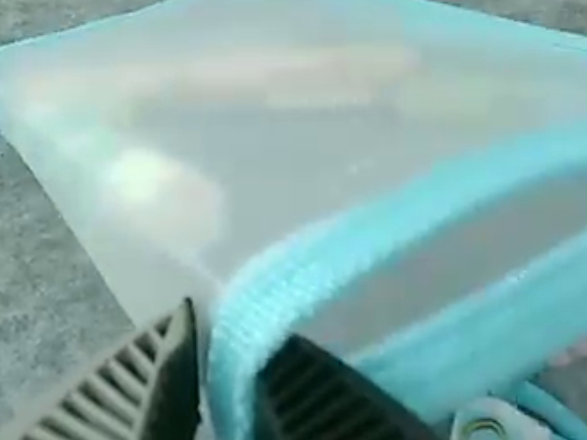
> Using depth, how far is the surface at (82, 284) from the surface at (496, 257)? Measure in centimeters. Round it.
11cm.
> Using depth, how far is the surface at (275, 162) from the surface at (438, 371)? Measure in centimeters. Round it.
5cm.
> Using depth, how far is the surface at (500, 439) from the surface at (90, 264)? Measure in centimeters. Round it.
12cm.
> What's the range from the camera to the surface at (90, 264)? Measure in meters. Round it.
0.21m.
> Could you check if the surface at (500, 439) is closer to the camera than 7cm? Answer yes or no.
No.
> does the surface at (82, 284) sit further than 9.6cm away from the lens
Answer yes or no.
Yes.
